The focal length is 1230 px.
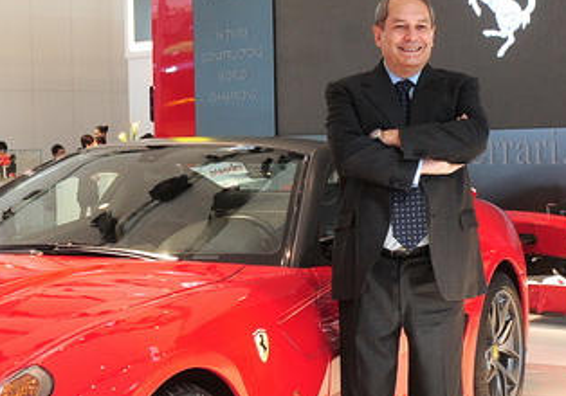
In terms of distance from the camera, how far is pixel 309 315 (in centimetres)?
332

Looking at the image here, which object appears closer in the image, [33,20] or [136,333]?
[136,333]

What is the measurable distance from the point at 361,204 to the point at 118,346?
0.96 m

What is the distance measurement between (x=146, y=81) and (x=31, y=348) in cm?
2130

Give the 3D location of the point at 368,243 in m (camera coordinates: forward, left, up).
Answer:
(3.31, -0.23, -0.12)

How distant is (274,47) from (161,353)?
9.43 metres

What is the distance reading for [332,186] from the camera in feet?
12.2

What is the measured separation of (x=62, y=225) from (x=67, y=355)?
48.2 inches

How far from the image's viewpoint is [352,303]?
3356 mm

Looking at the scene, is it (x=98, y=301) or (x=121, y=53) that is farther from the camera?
(x=121, y=53)

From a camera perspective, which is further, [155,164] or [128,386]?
[155,164]

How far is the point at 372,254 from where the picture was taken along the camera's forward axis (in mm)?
3302

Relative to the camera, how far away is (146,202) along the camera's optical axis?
12.1ft

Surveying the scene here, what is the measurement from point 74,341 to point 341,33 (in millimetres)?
9034

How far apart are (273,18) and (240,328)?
30.2 feet

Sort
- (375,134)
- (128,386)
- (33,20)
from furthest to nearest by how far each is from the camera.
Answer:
(33,20) → (375,134) → (128,386)

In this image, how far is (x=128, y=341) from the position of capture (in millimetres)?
2664

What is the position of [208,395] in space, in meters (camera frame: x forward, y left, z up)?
(2.82, 0.17, -0.45)

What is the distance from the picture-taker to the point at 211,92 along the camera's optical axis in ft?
40.8

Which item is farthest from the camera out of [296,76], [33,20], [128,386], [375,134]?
[33,20]

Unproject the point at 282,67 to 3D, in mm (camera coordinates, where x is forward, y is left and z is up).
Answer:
(11884, 13, 1258)

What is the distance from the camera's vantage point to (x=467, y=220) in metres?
3.39

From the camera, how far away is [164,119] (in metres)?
13.6
